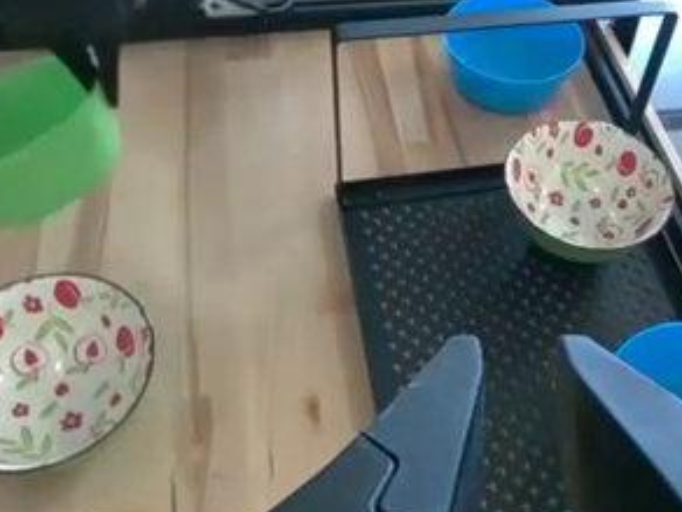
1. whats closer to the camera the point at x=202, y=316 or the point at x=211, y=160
the point at x=202, y=316
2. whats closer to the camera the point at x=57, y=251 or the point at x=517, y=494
the point at x=517, y=494
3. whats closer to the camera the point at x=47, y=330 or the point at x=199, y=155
the point at x=47, y=330
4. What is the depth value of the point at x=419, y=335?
0.502 meters
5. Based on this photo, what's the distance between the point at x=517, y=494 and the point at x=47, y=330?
0.297 meters
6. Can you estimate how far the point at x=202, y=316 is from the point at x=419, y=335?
0.143 meters
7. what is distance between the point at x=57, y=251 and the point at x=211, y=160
0.127 meters
